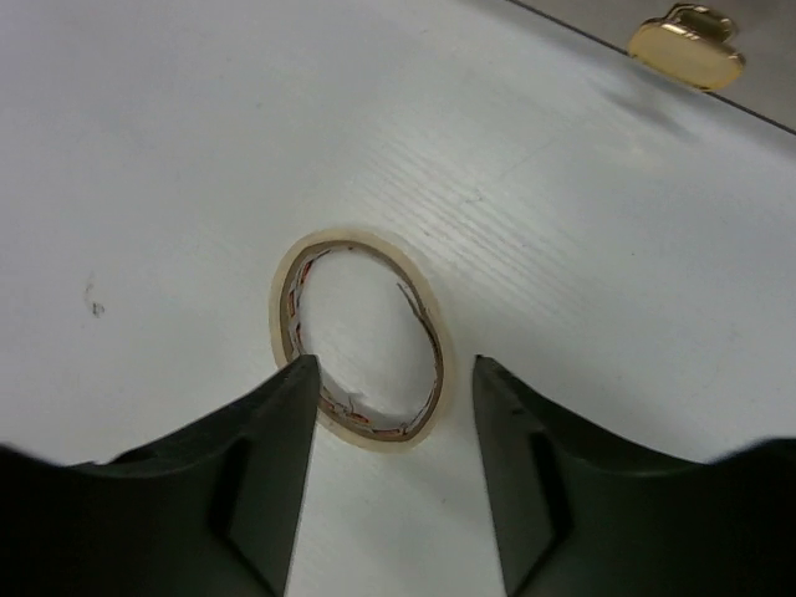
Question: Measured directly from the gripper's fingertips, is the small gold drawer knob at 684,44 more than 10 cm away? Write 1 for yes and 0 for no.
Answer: 1

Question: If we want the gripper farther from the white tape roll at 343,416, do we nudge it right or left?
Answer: right

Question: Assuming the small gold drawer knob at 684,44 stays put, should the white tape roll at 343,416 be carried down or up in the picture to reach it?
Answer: up

